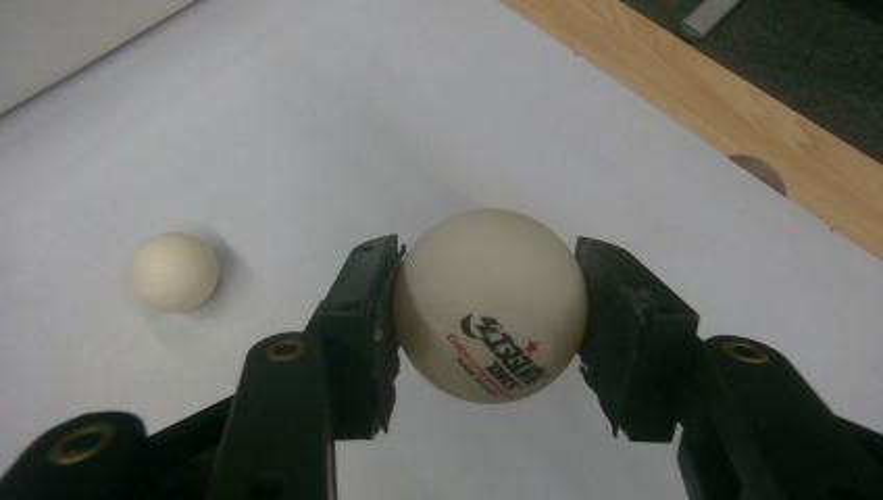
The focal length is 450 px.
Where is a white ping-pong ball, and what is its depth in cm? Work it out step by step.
Location: (488, 290)
Edge pixels: (394, 305), (586, 305)
Apparent span = 586 − 394 = 192 px
Actual span ≈ 3.8 cm
Distance = focal length × actual span ÷ apparent span = 450 × 3.8 ÷ 192 = 8.9 cm
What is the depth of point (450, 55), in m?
0.32
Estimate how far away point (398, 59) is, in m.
0.32
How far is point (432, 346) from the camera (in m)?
0.09
